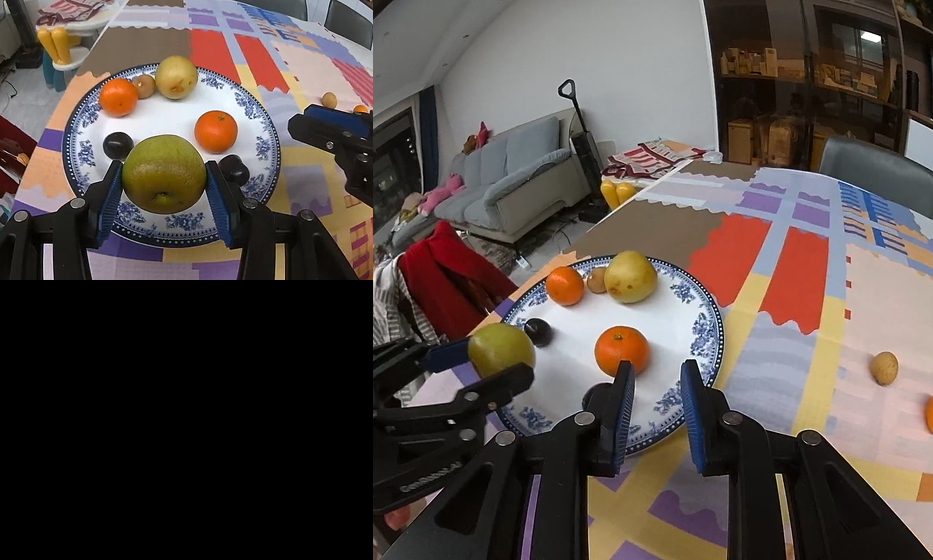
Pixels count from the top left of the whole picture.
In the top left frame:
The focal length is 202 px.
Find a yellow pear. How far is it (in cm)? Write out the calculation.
Position in the image: (176, 82)
Opposite edges: (176, 55), (176, 100)
Size in the image = 100 - 55 = 45 px
Physical size ≈ 4.8 cm
Depth = focal length * physical size / size in the image = 202 * 4.8 / 45 = 21.5 cm
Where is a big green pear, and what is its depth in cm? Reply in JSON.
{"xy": [164, 175], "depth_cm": 9.5}
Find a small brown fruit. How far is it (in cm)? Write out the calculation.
Position in the image: (144, 86)
Opposite edges: (141, 75), (149, 97)
Size in the image = sqrt((149 - 141)^2 + (97 - 75)^2) = 23 px
Physical size ≈ 2.7 cm
Depth = focal length * physical size / size in the image = 202 * 2.7 / 23 = 23.7 cm
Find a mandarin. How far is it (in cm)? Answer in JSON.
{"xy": [119, 98], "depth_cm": 19.2}
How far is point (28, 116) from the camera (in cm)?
114.9
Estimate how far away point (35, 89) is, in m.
1.33
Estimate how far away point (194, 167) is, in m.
0.10
